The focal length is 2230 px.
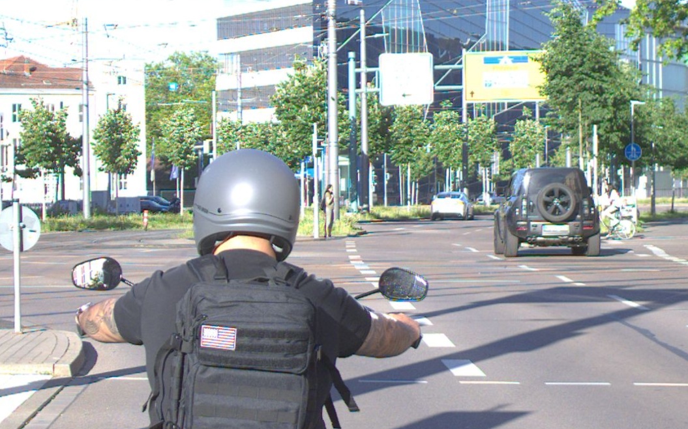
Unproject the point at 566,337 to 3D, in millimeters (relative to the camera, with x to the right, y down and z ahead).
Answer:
(2163, 1189, 21765)

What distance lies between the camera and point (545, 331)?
22547mm

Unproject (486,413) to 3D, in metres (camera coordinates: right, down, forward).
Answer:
(0.96, 1.33, 15.02)

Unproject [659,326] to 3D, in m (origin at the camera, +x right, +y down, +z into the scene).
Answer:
(3.35, 1.18, 23.83)

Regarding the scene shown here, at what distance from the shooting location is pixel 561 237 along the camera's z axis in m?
46.5

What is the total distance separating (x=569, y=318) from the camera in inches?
978

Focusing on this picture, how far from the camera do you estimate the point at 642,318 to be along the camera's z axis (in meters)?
25.0

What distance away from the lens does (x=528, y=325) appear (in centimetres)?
2360

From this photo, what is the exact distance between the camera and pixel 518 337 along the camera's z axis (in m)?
21.7

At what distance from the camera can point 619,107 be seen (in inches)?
2943

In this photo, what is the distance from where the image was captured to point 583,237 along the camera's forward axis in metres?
46.6

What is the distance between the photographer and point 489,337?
21702mm
